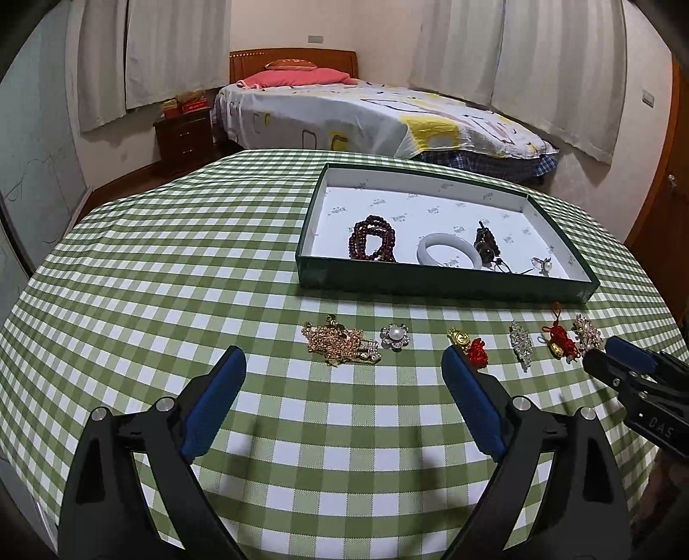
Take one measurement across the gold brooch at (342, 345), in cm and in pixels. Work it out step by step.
Real size ≈ 5.9 cm
Opposite edges: (304, 323), (374, 364)
Apparent size = √((374 − 304)² + (364 − 323)²) = 81 px
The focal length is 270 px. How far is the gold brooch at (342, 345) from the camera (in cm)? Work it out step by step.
Depth = focal length × real size ÷ apparent size = 270 × 5.9 ÷ 81 = 19.7 cm
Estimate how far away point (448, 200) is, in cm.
36.4
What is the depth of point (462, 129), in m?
0.627
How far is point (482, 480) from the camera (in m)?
0.111
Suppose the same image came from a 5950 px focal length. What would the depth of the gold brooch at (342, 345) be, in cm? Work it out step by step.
Depth = focal length × real size ÷ apparent size = 5950 × 5.9 ÷ 81 = 433.4 cm
